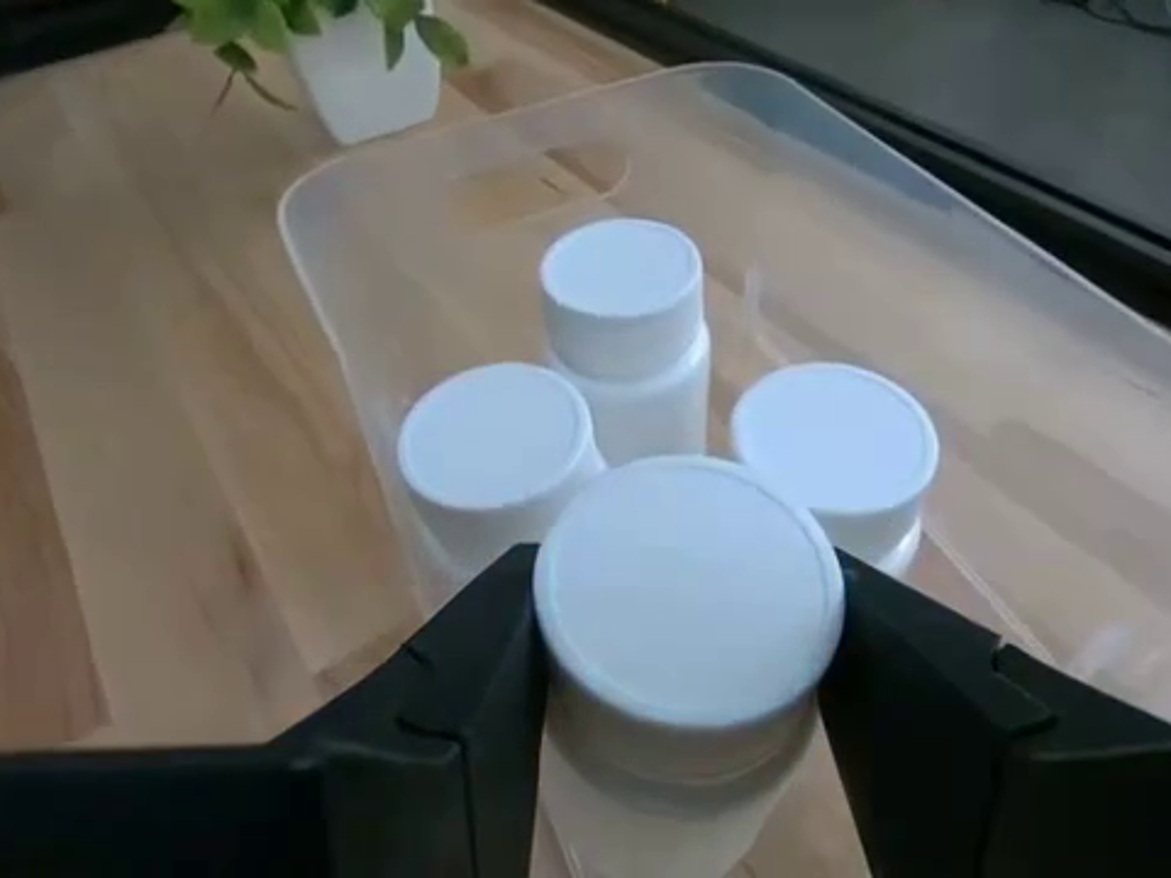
- How wide do my fingers need to spread to hold the cap seen at x=625, y=264?
- About 0.033 m
